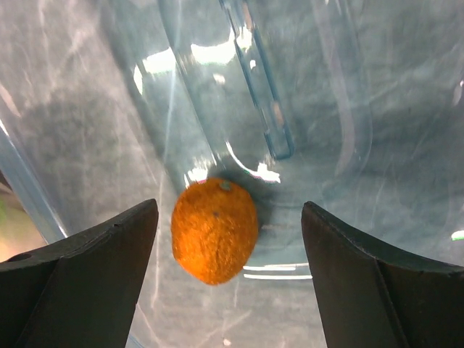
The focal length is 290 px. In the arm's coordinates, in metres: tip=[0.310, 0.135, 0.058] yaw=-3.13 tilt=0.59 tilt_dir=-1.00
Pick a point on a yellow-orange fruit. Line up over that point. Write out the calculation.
Yellow-orange fruit: pixel (214, 219)
Going straight down, the gripper lands at: (254, 175)
Error right in the picture ≈ -0.010 m
Error up in the picture ≈ -0.012 m
Picture right, in the arm's axes = (cos(yaw), sin(yaw)) = (cos(-3.13), sin(-3.13)) = (-1.000, -0.012)
Picture up, in the arm's axes = (-sin(yaw), cos(yaw)) = (0.012, -1.000)
Move = error right * picture right + error up * picture up = -0.010 * (-1.000, -0.012) + (-0.012) * (0.012, -1.000) = (0.010, 0.012) m
Goal = tip + move = (0.310, 0.135) + (0.010, 0.012) = (0.320, 0.147) m
Distance to move = sqrt(0.010^2 + 0.012^2) = 0.016 m
Lined up already (within 0.02 m)? 0.016 < 0.02, so yes
